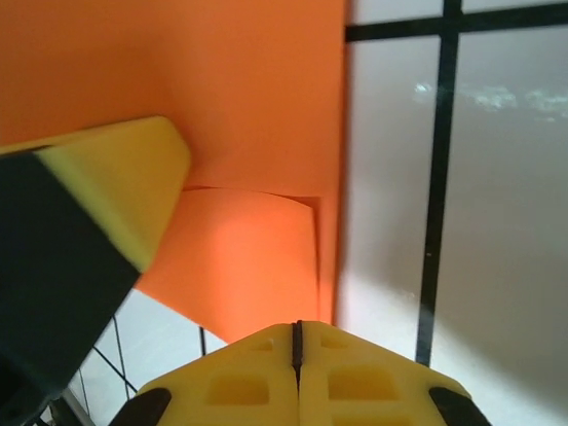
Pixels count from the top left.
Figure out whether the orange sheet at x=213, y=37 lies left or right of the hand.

Left, no doubt.

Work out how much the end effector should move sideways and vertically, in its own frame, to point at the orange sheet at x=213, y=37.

You'd move 23 mm left and 62 mm up.

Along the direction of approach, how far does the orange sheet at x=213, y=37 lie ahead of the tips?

About 50 mm.

